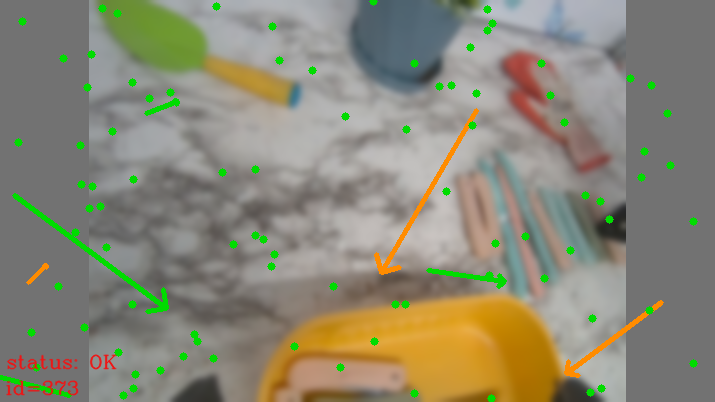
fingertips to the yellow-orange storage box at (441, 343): 25cm
